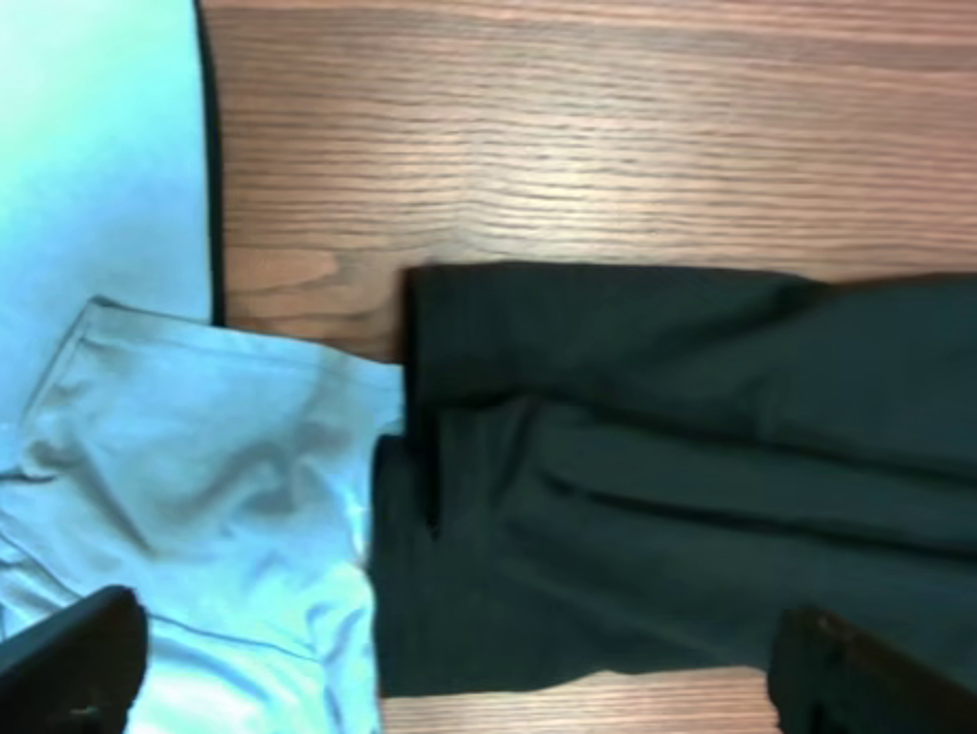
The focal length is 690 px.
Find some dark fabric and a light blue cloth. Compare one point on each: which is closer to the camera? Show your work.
Dark fabric: pixel (715, 447), depth ≈ 29.5 cm
Light blue cloth: pixel (9, 176), depth ≈ 23.0 cm
Comparison: 23.0 < 29.5
Closer to the camera: light blue cloth
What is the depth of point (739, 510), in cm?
30.8
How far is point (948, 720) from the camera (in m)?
0.063
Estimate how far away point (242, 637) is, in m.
0.285
